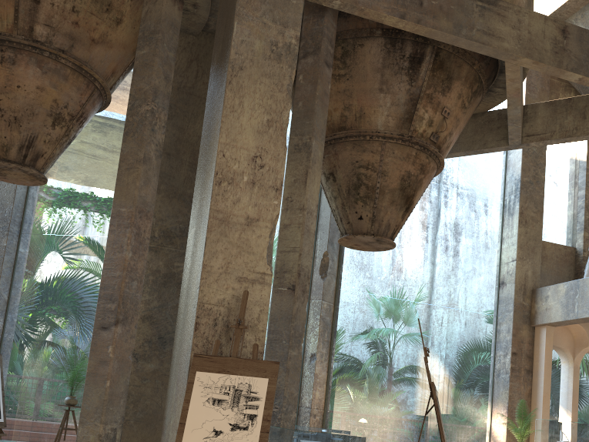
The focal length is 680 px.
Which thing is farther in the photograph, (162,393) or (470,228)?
(470,228)

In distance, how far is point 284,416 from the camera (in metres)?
7.06

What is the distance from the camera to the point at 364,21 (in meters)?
8.95

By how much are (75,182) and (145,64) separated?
1700 inches

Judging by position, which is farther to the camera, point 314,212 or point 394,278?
point 394,278

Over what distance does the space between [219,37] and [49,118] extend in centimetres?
240

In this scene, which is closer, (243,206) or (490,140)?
(243,206)

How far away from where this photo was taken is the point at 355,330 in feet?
168

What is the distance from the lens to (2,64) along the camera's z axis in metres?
7.84

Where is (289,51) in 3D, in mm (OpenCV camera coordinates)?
(-49, -1540, 6467)

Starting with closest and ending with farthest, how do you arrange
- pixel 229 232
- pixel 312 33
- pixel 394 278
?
pixel 229 232, pixel 312 33, pixel 394 278

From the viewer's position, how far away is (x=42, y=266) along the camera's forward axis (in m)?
54.1

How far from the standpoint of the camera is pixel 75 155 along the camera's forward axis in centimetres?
4696

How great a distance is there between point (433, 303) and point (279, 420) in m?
47.2

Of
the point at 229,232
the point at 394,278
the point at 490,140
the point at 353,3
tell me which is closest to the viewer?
the point at 229,232

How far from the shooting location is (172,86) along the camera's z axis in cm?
981

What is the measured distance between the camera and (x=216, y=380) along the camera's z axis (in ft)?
16.8

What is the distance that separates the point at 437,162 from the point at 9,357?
100 feet

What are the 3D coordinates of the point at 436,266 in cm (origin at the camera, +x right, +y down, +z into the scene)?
(1155, 375, 5512)

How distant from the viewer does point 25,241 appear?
3628 centimetres

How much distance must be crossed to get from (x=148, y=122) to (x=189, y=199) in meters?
2.25

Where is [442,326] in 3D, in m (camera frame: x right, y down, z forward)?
(12.01, 8.57, 54.28)

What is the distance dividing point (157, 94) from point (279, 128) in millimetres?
1923
